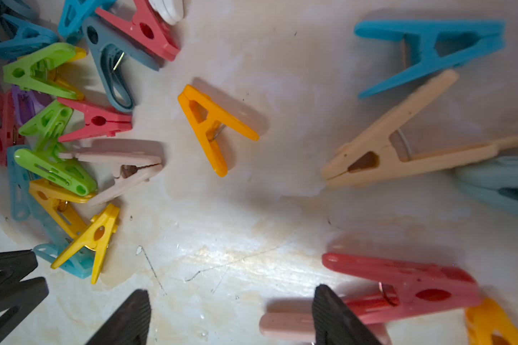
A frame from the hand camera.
Q1. From the camera's view, which side of the pink peg at column 287, row 324 faces away from the red peg at column 410, row 285, right or left, so a sideways reach there won't hit the red peg at column 410, row 285?
A1. left

Q2. To measure how far the red peg at column 410, row 285 is from the gripper, holding the tape's zero end at the gripper, which way would the tape run as seen from the camera, left or right?
A2. right

Q3. If the image is revealed gradually from the bottom up, which of the red peg at column 410, row 285 or the orange peg at column 216, row 124 appears first?
A3. the red peg

Q4. If detections are sorted by top-left-origin y in ascending order, which comes first, the pink peg at column 287, row 324 or the orange peg at column 216, row 124?
A4. the orange peg

